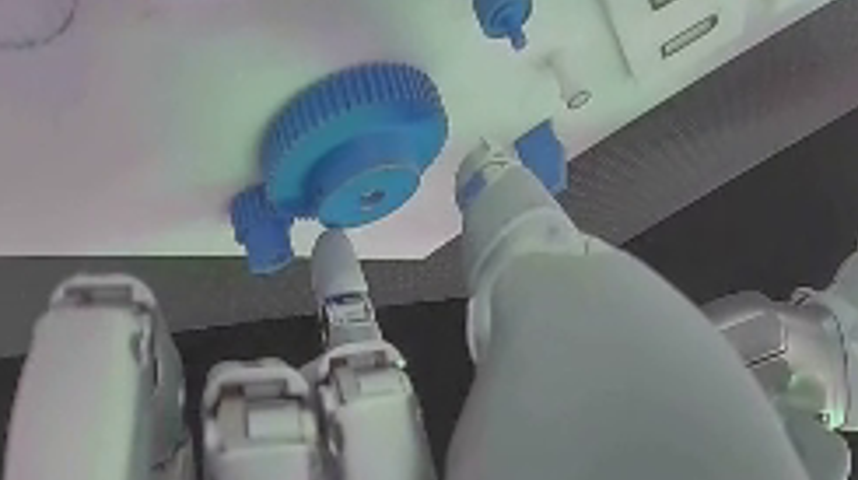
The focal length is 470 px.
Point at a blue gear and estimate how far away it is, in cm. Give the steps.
Pixel: (355, 145)
Edges: (335, 76), (371, 219)
Size in pixels = sqrt((371 - 335)^2 + (219 - 76)^2) = 147 px
Physical size ≈ 4.2 cm
Distance from the camera = focal length * physical size / size in pixels = 470 * 4.2 / 147 = 13.4 cm
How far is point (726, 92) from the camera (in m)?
0.26
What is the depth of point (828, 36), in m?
0.23
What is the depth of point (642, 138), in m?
0.28
